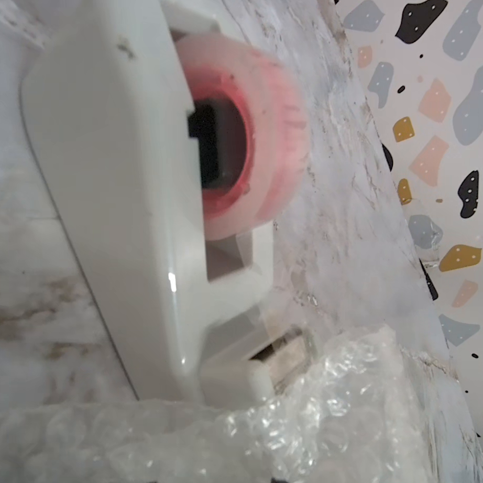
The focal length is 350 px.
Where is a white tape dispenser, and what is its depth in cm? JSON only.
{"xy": [137, 218], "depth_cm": 8.4}
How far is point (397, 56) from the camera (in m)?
0.36
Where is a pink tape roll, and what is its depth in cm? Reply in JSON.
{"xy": [268, 136], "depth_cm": 8.3}
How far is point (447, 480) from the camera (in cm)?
28.9
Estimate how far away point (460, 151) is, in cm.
35.1
